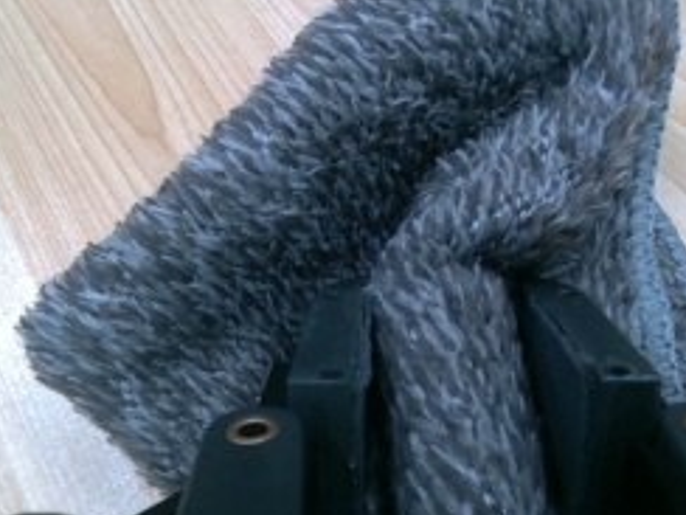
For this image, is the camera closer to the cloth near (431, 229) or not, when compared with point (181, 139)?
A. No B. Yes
B. Yes
